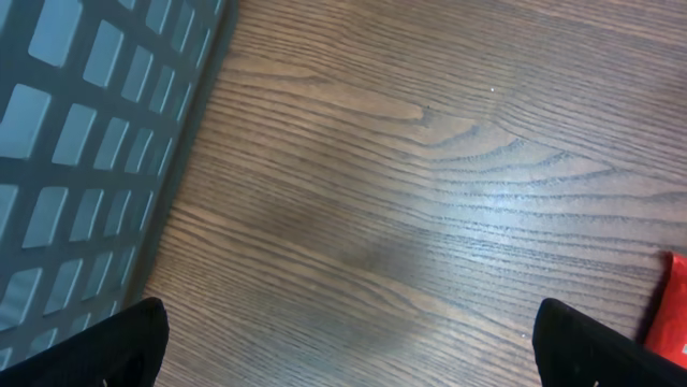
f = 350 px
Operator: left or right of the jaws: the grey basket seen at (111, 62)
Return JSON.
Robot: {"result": "left"}
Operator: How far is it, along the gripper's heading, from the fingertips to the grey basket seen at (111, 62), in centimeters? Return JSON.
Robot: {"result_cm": 8.5}
